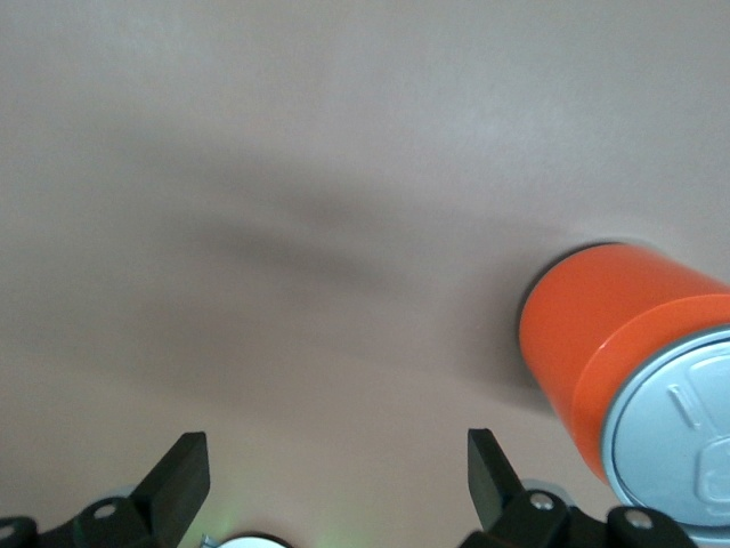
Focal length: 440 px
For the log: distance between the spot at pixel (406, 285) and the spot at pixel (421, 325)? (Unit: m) 0.050
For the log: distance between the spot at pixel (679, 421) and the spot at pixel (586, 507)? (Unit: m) 0.336
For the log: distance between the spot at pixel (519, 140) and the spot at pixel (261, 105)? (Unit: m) 0.262
